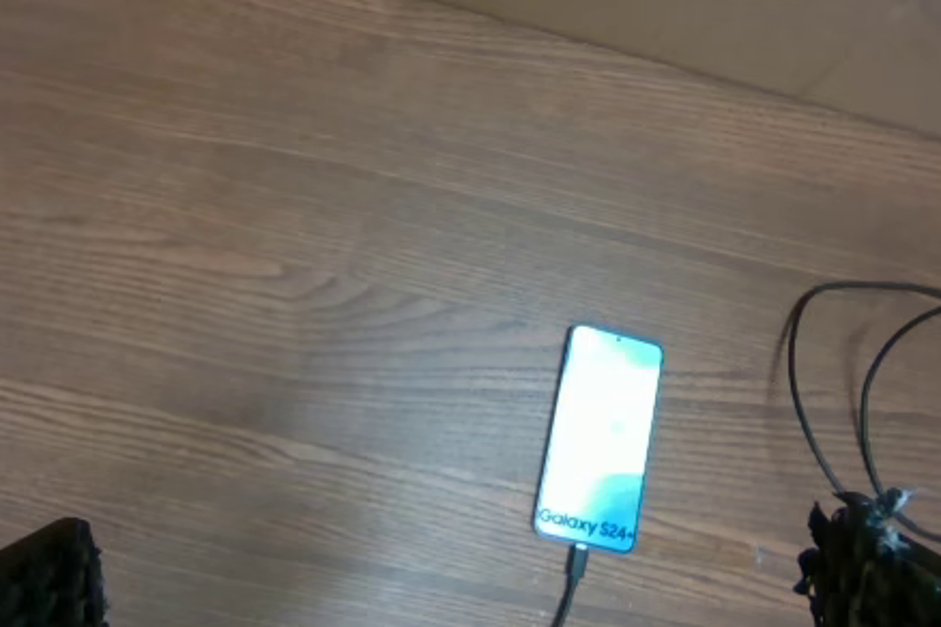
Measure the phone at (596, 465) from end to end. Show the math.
True size: about 15.5 cm
Edge pixels: (582, 541), (622, 334)
Apparent size = sqrt((622 - 582)^2 + (541 - 334)^2) = 211 px
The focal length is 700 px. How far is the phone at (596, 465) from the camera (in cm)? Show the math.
Distance from the camera = focal length * true size / apparent size = 700 * 15.5 / 211 = 51.4 cm
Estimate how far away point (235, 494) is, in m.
0.47
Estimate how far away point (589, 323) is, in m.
0.54
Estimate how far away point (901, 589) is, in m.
0.08
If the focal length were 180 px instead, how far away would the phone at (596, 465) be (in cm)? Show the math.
Distance from the camera = focal length * true size / apparent size = 180 * 15.5 / 211 = 13.2 cm
